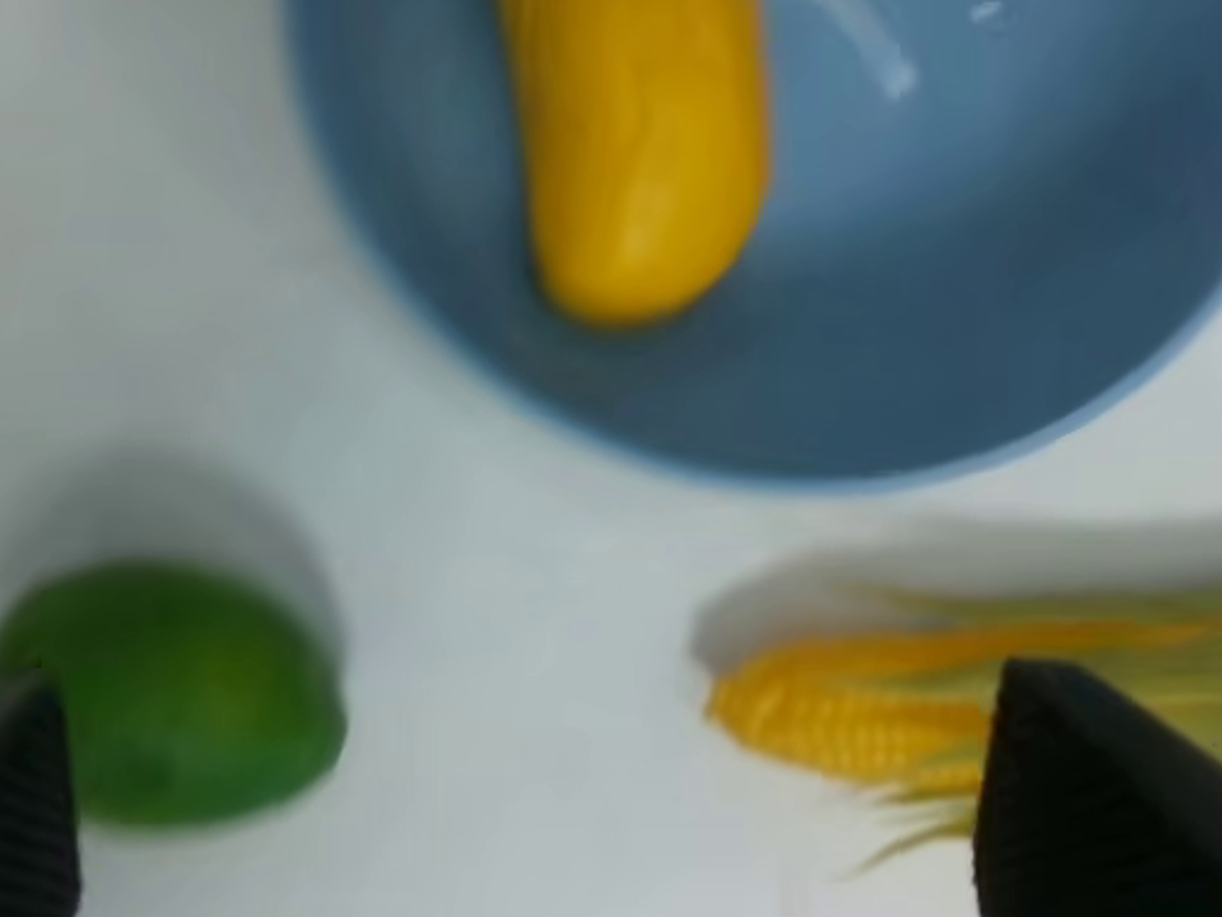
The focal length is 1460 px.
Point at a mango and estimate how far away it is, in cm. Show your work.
Location: (630, 54)
Edge pixels: (515, 83), (764, 48)
Size in the image = sqrt((764 - 515)**2 + (83 - 48)**2) = 251 px
Actual size ~ 5.0 cm
Depth = focal length * actual size / size in the image = 1460 * 5.0 / 251 = 29.1 cm
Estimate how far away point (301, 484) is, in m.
0.349
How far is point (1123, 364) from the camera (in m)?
0.272
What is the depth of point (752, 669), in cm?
32.5
